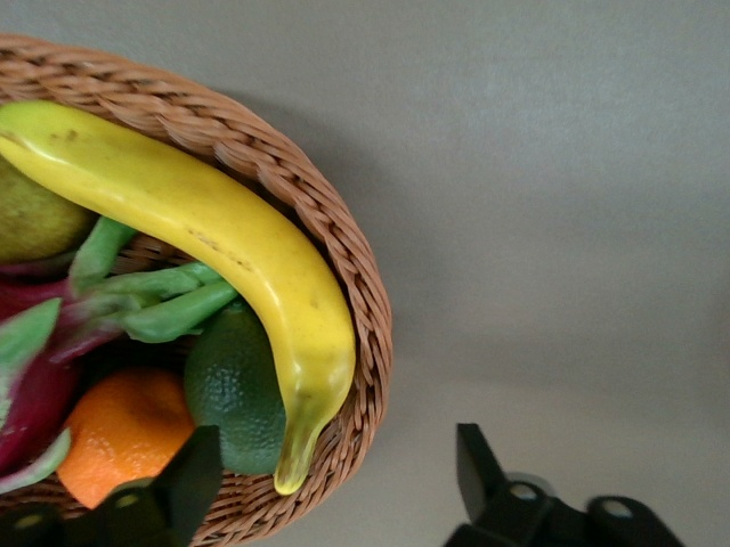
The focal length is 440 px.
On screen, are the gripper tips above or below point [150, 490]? above
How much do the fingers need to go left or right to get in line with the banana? left 8.5 cm
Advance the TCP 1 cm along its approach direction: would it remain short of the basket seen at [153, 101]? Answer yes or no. yes
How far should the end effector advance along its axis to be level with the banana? 2.7 cm
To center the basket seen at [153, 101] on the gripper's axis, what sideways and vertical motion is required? left 7.2 cm, up 12.5 cm
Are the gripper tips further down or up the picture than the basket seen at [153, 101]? down
